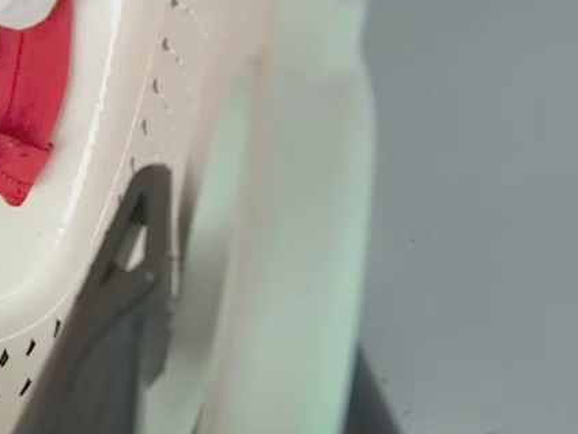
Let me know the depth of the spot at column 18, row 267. Approx. 23.4 centimetres
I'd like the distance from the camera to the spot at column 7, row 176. Approx. 20.6 centimetres
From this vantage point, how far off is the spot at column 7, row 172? Approx. 20.5 centimetres
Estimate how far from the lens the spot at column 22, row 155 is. Approx. 20.3 centimetres
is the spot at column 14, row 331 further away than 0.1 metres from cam Yes
